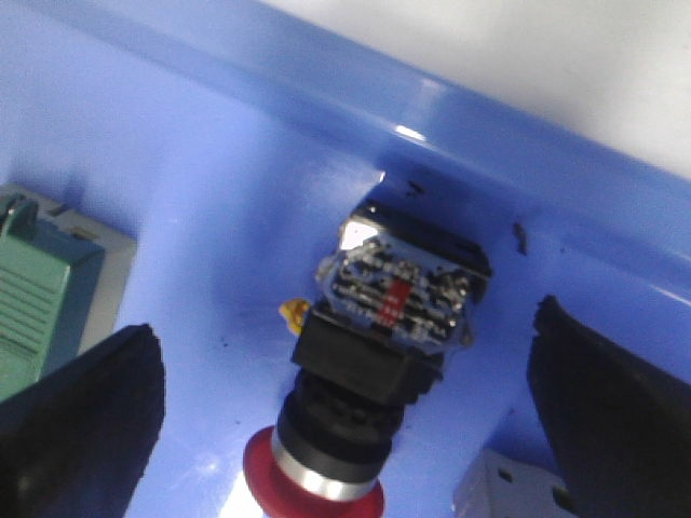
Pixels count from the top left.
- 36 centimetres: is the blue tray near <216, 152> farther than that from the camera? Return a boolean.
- false
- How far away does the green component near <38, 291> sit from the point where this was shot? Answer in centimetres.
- ~13.4 centimetres
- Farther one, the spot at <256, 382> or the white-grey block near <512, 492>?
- the spot at <256, 382>
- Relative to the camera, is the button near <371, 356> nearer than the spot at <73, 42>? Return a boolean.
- true
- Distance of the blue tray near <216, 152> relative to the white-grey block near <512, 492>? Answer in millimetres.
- ~118 millimetres
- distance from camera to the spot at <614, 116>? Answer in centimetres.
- ~12.9 centimetres
